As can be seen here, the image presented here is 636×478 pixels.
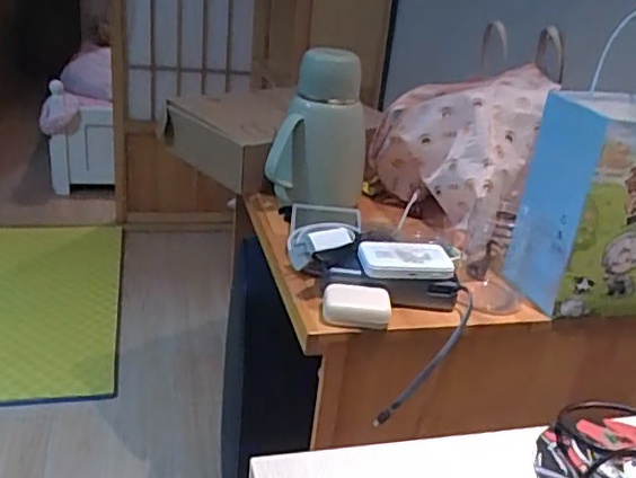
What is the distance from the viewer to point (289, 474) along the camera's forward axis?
52.8 centimetres

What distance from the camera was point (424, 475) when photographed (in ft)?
1.718

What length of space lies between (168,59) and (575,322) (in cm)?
237.5

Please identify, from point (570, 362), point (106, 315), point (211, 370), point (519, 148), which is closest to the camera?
point (570, 362)

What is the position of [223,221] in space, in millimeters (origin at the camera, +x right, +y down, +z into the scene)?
(-397, -74, 2724)

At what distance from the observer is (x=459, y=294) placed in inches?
29.85

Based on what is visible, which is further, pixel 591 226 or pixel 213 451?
pixel 213 451

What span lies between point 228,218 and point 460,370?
1.975 metres

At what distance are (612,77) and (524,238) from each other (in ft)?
0.745

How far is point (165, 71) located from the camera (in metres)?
2.697

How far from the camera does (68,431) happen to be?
5.518ft

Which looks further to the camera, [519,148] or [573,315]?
[519,148]

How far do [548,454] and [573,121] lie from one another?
0.361 metres

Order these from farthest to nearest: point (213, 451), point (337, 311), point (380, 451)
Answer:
point (213, 451), point (337, 311), point (380, 451)

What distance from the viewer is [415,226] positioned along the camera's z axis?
0.994 m

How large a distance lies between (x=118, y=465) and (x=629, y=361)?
1.225m

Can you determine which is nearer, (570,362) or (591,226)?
(591,226)

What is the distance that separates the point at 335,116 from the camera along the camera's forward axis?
3.249 ft

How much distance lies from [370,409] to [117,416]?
3.930 feet

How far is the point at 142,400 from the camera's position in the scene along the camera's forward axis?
180.4cm

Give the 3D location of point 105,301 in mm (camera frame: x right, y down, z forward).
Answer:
(-741, 218, 2251)

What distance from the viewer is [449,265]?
0.759 metres

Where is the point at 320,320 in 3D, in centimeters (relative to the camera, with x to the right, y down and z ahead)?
(0.3, 9.1, 71.8)
